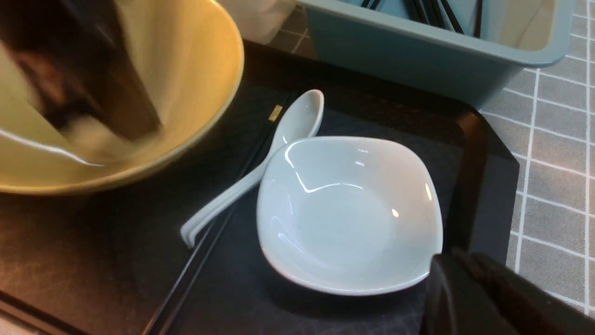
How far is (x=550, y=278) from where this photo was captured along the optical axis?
32.2 cm

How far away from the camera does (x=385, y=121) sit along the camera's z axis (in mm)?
409

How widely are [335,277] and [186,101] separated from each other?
0.666 ft

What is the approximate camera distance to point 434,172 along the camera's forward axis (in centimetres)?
37.2

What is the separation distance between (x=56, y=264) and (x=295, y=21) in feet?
1.206

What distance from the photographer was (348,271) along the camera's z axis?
305 mm

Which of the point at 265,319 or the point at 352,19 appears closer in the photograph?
the point at 265,319

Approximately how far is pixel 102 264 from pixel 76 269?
1.9cm

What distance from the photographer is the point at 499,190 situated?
12.79 inches

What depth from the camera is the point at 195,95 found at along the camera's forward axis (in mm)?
365

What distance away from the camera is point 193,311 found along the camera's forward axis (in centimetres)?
29.9

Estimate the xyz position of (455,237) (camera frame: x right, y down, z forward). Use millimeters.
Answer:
(112, 47, 317)

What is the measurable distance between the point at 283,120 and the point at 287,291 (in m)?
0.156

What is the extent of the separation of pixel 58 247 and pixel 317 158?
21.3 centimetres

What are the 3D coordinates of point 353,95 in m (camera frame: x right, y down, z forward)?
(0.048, -0.081, 0.430)

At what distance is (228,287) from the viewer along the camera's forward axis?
310 millimetres

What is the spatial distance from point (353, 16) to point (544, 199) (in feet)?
0.742

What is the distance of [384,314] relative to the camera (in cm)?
29.9

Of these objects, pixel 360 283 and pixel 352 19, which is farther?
pixel 352 19

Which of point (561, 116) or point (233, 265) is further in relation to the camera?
point (561, 116)

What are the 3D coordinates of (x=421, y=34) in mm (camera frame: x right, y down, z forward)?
(92, -113, 339)
